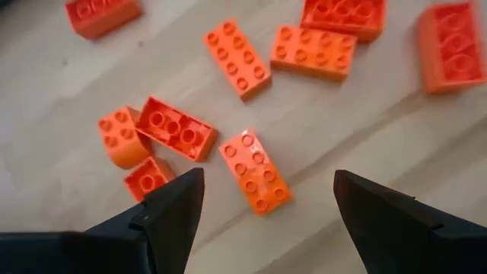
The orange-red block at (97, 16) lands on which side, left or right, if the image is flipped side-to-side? right
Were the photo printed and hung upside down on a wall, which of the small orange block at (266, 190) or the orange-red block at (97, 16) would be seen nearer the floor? the orange-red block
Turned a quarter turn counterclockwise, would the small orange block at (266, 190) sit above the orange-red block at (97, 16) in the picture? yes
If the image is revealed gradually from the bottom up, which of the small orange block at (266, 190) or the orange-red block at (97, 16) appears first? the small orange block
